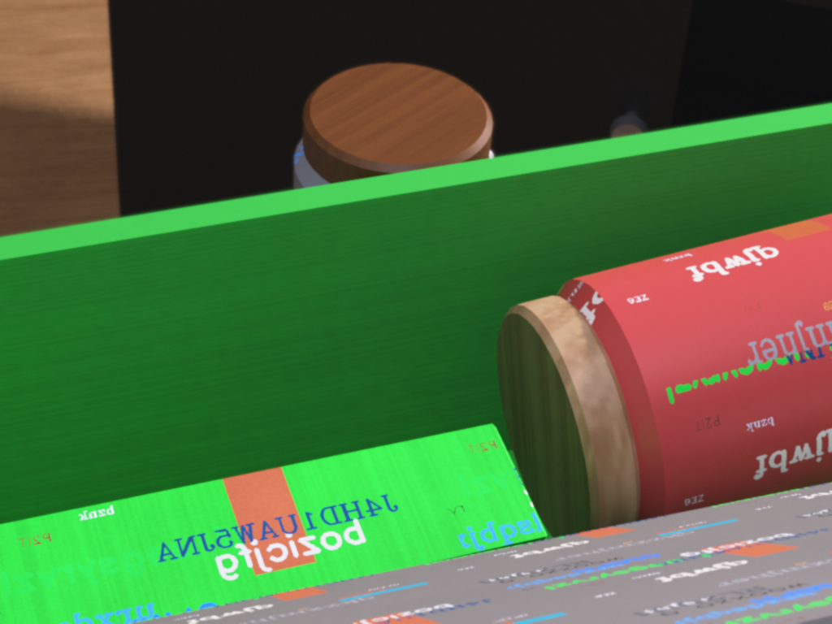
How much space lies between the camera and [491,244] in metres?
0.567

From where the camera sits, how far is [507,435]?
24.64 inches

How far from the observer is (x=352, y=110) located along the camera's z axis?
59.3 centimetres

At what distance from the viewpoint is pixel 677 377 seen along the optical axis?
508mm

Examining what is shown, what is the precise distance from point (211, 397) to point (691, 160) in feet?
0.535

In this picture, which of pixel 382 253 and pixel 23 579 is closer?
pixel 23 579

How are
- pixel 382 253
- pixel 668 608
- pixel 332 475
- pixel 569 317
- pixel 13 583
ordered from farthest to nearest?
pixel 382 253 → pixel 569 317 → pixel 332 475 → pixel 13 583 → pixel 668 608

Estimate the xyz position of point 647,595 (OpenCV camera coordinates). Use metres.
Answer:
(0.041, 0.050, 0.332)

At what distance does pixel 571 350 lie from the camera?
0.511 metres

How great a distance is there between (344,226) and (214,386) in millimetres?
66

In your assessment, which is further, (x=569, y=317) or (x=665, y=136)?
(x=665, y=136)

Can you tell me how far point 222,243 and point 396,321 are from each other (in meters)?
0.069

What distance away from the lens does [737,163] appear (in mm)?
580

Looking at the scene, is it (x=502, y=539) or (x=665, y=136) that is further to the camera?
(x=665, y=136)

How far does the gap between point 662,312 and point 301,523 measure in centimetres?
12.0

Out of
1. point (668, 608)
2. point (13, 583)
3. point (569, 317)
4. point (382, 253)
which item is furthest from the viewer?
point (382, 253)

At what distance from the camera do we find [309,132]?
1.920ft

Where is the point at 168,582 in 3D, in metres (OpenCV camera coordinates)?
(-0.060, 0.066, 0.454)

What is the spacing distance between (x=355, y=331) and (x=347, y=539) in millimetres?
115

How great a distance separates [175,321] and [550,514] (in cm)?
12.3

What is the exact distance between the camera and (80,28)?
245.6 centimetres

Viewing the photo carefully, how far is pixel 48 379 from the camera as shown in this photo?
1.780ft

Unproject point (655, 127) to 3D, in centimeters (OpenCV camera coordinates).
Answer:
(17.7, -13.6, 138.2)
